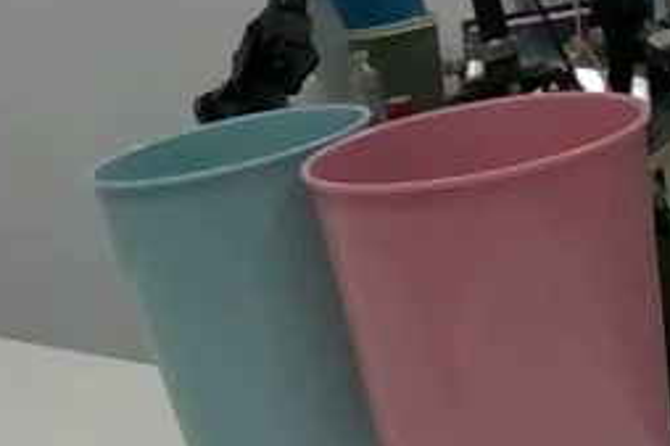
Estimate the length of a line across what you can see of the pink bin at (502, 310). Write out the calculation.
Physical span ≈ 14.2 cm
Edge pixels: (362, 368), (662, 343)
Span in the image = √((662 − 362)² + (368 − 343)²) = 301 px
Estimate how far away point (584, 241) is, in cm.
43.3
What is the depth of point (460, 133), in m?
0.558
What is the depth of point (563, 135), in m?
0.540
